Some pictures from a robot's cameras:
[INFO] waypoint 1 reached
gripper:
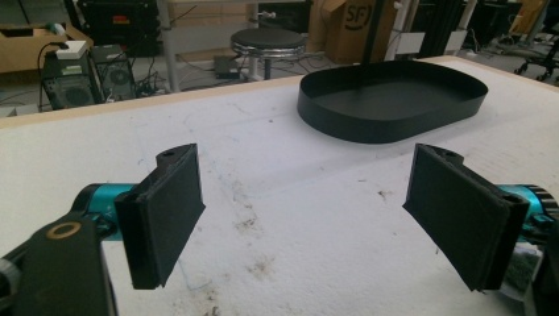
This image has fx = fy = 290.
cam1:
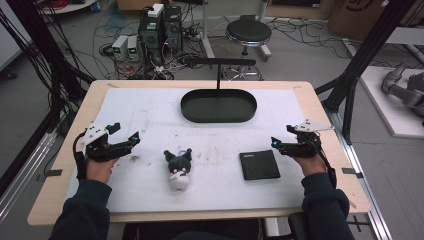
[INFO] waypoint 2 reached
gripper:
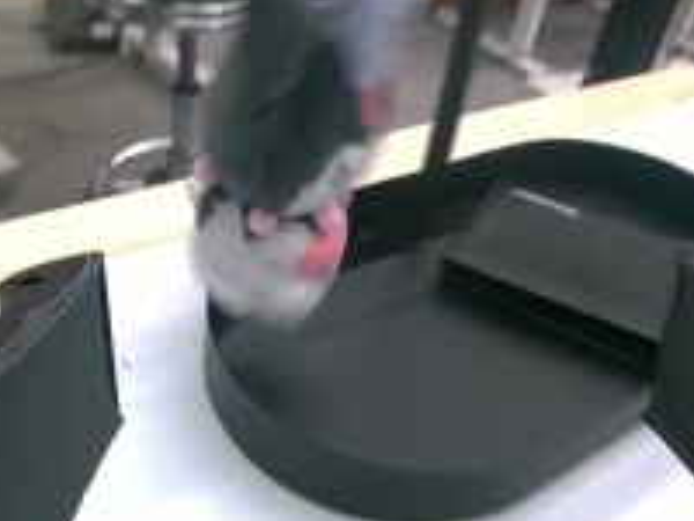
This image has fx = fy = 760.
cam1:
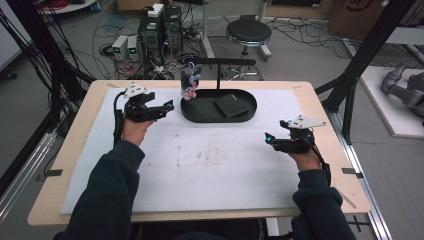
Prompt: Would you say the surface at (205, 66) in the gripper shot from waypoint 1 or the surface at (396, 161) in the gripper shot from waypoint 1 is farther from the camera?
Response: surface at (205, 66) in the gripper shot from waypoint 1

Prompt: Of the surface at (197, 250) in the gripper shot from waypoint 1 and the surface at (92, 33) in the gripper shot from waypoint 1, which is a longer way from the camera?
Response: surface at (92, 33) in the gripper shot from waypoint 1

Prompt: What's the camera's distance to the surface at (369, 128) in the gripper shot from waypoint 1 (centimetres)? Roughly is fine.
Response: 30

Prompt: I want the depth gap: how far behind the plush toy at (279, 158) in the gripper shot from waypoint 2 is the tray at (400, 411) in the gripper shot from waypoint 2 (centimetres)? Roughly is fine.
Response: 8

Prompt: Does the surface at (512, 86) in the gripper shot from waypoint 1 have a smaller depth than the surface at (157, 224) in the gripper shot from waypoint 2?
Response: No.

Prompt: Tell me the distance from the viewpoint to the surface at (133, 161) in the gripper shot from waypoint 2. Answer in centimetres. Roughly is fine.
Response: 153

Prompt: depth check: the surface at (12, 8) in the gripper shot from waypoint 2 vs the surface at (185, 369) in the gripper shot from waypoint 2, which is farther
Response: surface at (12, 8) in the gripper shot from waypoint 2

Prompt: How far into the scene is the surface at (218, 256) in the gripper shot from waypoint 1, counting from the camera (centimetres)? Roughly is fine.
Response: 19

